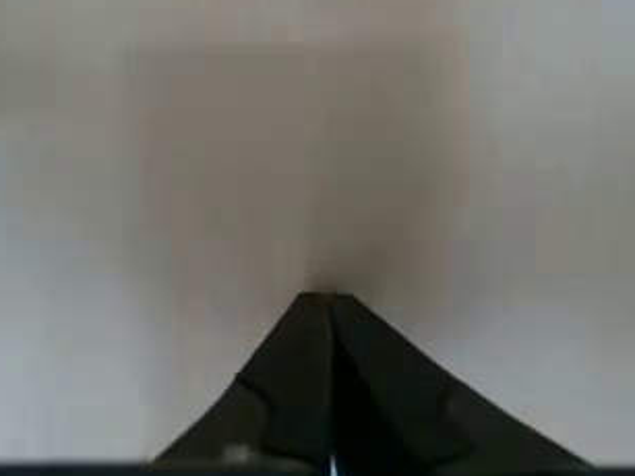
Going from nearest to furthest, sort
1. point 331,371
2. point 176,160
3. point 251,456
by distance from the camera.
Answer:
point 251,456 → point 331,371 → point 176,160

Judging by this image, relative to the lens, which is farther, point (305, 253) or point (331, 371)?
point (305, 253)

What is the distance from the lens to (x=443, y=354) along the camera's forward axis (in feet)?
0.374

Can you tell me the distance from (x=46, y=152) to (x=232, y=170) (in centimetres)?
3.0

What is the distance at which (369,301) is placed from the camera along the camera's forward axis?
4.43 inches

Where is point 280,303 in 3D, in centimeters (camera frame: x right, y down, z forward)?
(-0.6, 1.1, 11.2)

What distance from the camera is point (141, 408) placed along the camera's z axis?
12.0cm

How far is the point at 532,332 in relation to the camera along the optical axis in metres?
0.110

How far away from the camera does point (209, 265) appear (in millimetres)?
109

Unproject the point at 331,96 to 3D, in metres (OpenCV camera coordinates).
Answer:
(0.002, -0.021, 0.102)

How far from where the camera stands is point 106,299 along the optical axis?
112 mm

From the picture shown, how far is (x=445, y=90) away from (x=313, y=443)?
59 mm

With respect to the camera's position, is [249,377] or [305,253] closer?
[249,377]

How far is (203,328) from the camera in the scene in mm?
113

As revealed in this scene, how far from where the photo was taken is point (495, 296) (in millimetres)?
110

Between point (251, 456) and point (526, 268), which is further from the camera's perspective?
point (526, 268)

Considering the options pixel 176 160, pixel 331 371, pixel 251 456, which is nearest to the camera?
pixel 251 456

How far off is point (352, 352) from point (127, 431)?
59 millimetres

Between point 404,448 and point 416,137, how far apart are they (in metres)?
0.053

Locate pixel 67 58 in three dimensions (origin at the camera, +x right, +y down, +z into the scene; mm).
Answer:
(-39, -28, 102)

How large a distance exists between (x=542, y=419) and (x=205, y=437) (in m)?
0.070

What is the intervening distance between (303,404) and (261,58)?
5.4cm

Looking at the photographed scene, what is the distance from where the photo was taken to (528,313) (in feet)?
0.358
